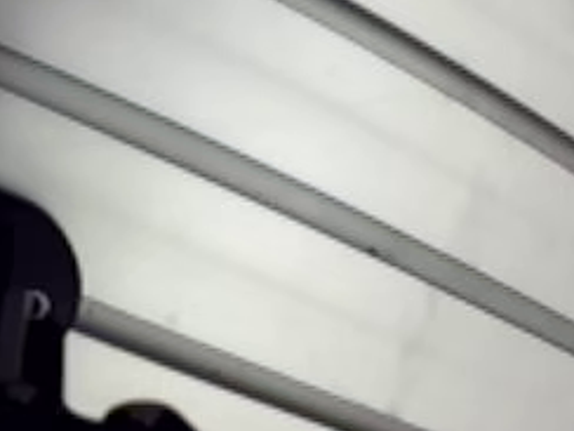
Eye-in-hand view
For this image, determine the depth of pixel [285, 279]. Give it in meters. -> approximately 0.244 m
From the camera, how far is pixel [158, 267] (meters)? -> approximately 0.231 m
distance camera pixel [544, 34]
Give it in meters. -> approximately 0.260 m
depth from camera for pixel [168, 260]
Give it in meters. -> approximately 0.232 m
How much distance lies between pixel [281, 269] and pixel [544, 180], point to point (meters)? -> approximately 0.088 m
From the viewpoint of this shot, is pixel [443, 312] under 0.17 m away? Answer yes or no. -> no
